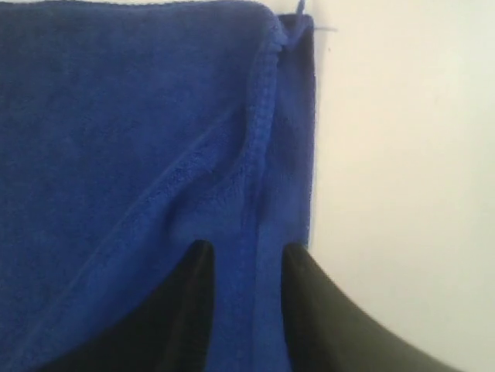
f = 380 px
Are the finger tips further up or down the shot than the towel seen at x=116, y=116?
The finger tips are further down in the shot.
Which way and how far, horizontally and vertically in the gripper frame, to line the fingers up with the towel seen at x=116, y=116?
Move 0.061 meters left and 0.032 meters up.
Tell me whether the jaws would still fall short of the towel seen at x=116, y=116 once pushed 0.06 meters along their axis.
yep
